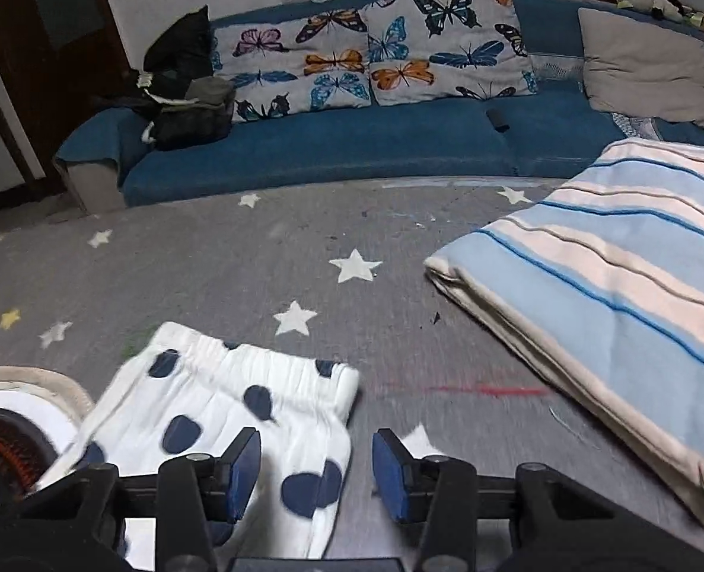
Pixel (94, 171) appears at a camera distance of 114 centimetres.
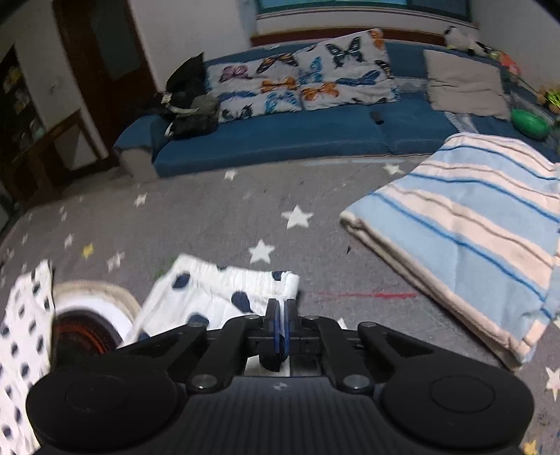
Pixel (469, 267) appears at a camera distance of 14 centimetres.
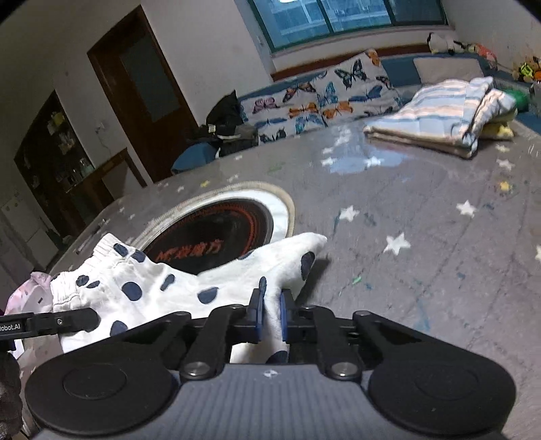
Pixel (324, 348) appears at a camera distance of 7 centimetres.
